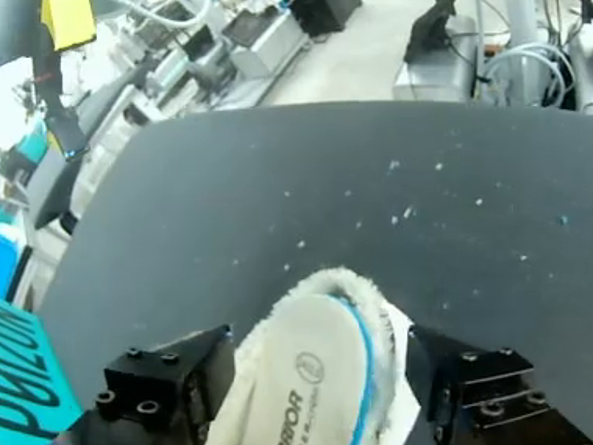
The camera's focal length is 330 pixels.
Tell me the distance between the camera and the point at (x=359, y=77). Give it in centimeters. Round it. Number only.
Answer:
152
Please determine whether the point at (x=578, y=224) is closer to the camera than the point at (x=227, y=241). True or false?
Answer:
true
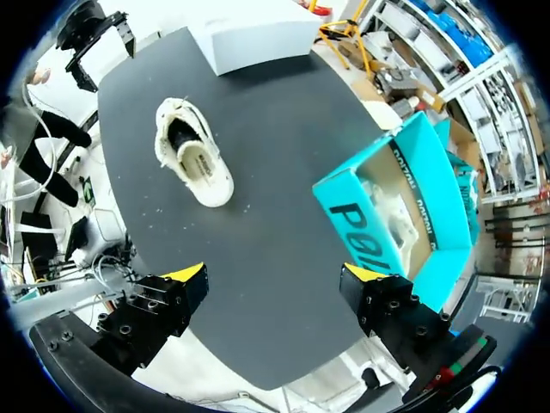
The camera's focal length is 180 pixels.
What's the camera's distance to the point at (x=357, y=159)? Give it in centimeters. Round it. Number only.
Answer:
26
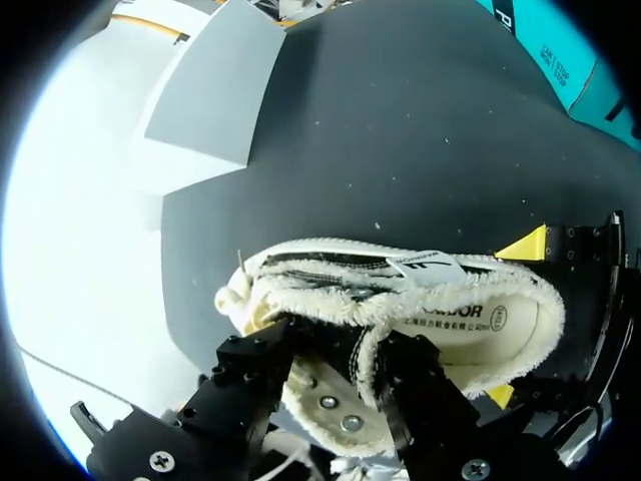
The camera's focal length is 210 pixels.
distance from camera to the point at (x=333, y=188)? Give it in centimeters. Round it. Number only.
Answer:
18
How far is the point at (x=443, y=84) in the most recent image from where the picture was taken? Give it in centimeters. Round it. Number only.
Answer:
13
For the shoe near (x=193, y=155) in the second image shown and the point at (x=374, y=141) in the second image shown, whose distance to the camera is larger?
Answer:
point at (x=374, y=141) in the second image shown
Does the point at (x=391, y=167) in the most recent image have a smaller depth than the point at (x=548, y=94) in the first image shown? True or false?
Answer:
true
